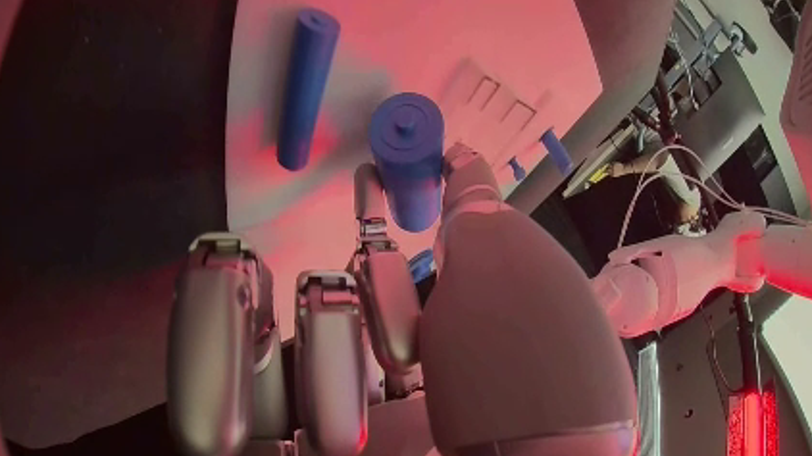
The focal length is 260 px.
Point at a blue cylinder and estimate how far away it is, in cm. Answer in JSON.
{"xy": [316, 33], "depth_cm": 6.0}
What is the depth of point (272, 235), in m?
0.137
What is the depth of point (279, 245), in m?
0.148
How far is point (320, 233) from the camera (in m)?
0.168
